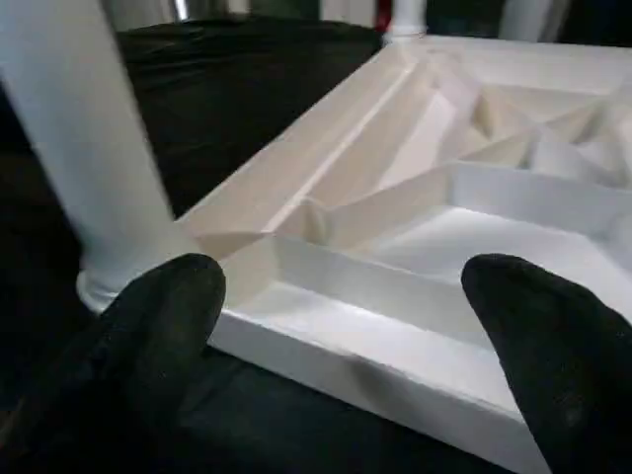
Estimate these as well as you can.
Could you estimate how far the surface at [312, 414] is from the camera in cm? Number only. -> 16.6
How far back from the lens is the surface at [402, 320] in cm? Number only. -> 18.4
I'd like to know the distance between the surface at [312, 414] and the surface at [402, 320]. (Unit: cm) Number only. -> 5.9
